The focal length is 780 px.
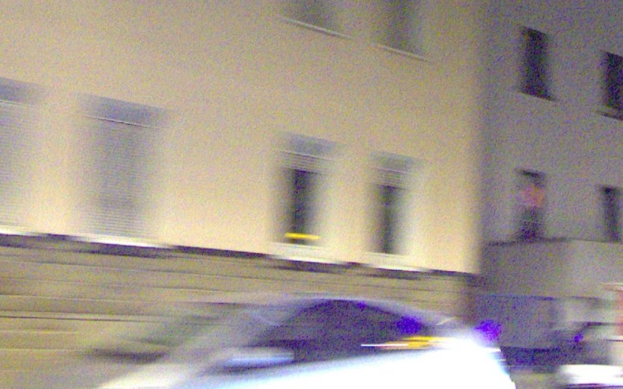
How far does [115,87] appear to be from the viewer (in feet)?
29.6

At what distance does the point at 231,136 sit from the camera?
32.8 ft

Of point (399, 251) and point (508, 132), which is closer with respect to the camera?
point (399, 251)

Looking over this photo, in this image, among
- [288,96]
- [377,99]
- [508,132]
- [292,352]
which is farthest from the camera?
[508,132]

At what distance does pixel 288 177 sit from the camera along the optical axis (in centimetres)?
1128

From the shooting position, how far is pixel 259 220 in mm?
10142

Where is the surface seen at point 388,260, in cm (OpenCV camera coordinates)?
(113, 97, 1193)

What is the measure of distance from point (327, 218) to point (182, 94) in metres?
2.76

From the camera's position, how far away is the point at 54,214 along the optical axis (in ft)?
27.5

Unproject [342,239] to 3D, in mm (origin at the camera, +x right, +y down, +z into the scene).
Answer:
(403, 613, 10998)

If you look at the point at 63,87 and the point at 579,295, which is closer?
the point at 63,87

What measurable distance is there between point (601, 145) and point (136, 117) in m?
13.6

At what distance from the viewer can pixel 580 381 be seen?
7969mm

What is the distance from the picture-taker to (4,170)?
8.34 meters

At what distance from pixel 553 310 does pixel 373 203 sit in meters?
4.31

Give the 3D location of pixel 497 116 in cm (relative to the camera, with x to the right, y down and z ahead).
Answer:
(386, -154, 1744)

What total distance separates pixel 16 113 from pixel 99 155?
1.08 meters

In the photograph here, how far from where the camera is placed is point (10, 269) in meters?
8.10

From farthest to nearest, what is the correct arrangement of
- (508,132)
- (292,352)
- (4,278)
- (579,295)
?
(508,132)
(579,295)
(4,278)
(292,352)

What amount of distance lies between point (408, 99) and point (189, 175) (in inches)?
157

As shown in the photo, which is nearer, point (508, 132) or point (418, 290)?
point (418, 290)

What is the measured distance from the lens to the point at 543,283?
51.4ft

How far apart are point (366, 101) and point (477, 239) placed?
246 inches
